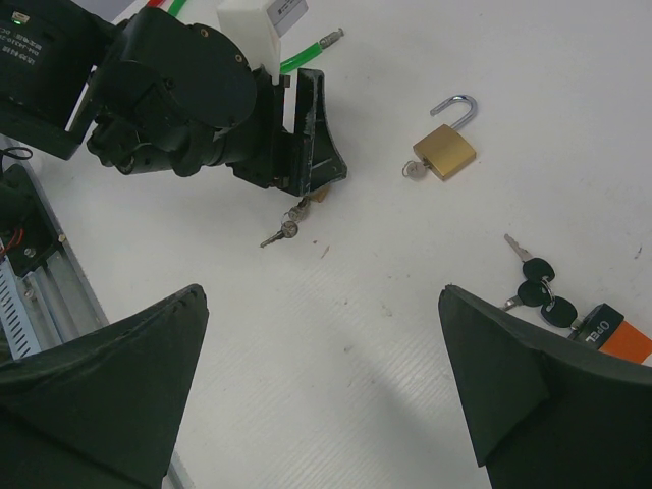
Lining my fingers up with the key located at (537, 270) takes a sideways move of 0.174 m right.
Relative to the camera, the key located at (537, 270) sits at a depth of 0.325 m.
I need to move sideways to line up with the padlock located at (444, 152), and the move is 0.113 m right.
